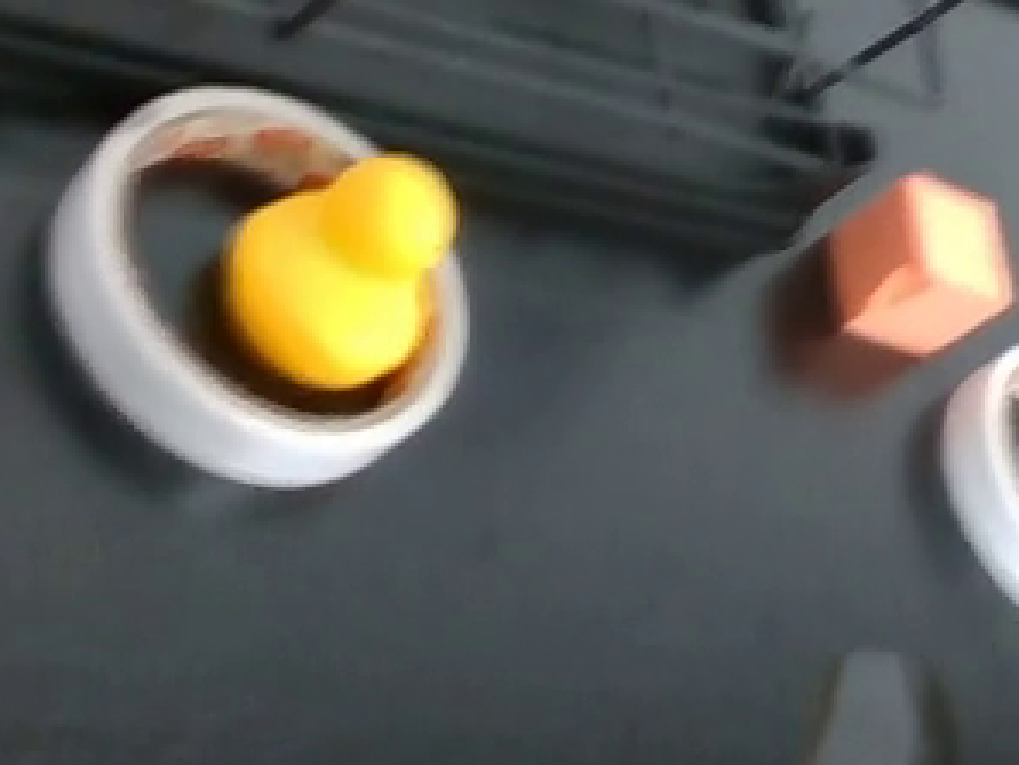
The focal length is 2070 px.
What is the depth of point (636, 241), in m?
0.589
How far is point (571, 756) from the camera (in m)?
0.477
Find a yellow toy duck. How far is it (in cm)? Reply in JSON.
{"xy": [327, 269], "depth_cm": 46.9}
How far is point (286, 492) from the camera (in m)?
0.464
